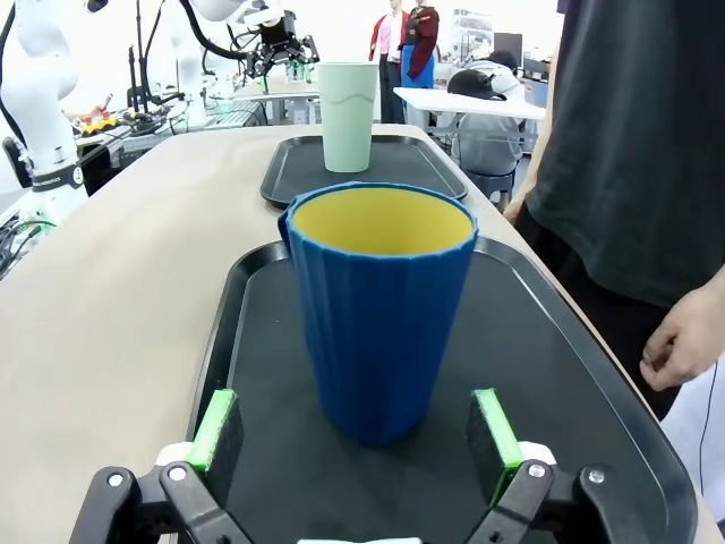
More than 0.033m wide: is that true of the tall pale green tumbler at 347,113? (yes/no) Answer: Yes.
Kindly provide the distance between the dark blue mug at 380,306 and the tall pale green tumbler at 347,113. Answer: Roughly 45.2cm.
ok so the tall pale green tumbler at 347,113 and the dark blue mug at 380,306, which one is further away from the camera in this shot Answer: That's the tall pale green tumbler.
